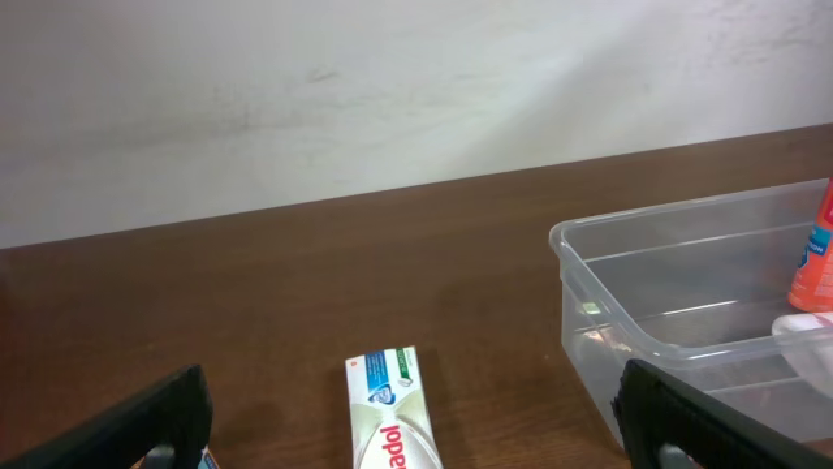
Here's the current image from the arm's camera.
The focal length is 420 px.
Operator: Give the along-axis distance from the fingertip plane to the bottle at (811, 292). Use centimeters.
Robot: Approx. 19.4cm
Operator: side-to-side offset of the bottle at (811, 292) from fingertips
Use centimeters.
Robot: Right by 29.7cm
